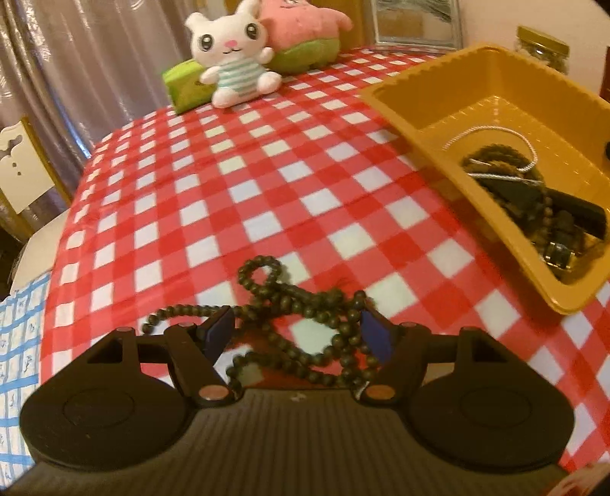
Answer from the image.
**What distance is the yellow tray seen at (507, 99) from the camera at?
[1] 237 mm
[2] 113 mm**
1

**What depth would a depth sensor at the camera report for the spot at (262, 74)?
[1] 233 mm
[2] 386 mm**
2

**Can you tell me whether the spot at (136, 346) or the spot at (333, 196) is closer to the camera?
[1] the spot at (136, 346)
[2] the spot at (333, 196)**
1

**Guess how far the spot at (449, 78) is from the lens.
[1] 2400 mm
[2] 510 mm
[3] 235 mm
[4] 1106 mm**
3

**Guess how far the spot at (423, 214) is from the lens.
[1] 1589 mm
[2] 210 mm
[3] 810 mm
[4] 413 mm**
2

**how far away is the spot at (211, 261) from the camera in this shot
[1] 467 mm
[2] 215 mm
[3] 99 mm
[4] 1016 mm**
2

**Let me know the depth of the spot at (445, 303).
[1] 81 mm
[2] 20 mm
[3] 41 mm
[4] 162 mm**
4

